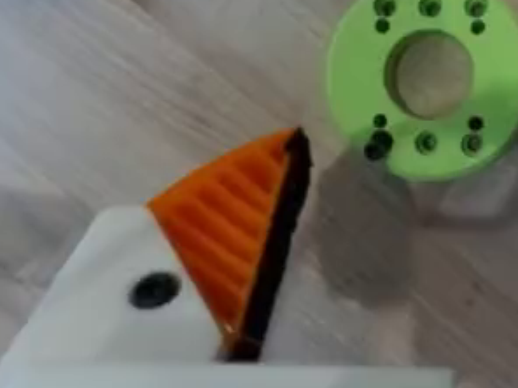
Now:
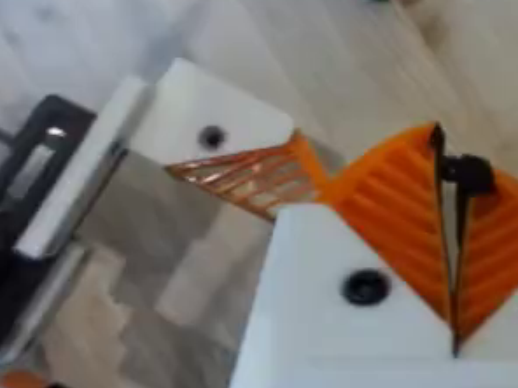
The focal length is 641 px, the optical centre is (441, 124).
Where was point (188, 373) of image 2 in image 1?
out of view
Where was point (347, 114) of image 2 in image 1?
[73, 141]
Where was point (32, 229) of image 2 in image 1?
out of view
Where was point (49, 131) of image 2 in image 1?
out of view
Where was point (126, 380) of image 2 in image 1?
out of view
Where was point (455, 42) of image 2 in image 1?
out of view
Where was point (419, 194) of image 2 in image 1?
on the gripper
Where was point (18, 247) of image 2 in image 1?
out of view
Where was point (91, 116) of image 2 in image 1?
out of view
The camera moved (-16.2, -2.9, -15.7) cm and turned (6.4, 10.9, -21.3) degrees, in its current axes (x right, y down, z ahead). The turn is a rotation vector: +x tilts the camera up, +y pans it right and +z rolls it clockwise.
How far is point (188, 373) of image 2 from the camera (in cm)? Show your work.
In image 1: out of view, so can't triangulate
Depth ≈ 39.6 cm
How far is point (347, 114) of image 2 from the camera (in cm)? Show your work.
In image 1: (73, 141)
Lens distortion: small
Without the rotation = (73, 141) rotated by (-6.4, -10.9, 21.3) degrees = (-98, 40)
Parallax in x = -98 - 347 = -445 px
Pixels from centre = -98 - 441 = -539 px
Depth = (focal length · move right - pixels from centre · move ahead) / parallax = (641 · (-16.2) - (-539) · (-15.7)) / (-445) = (-10384.2 - 8462.3) / (-445) = -18846.5 / (-445) = 42.4 cm
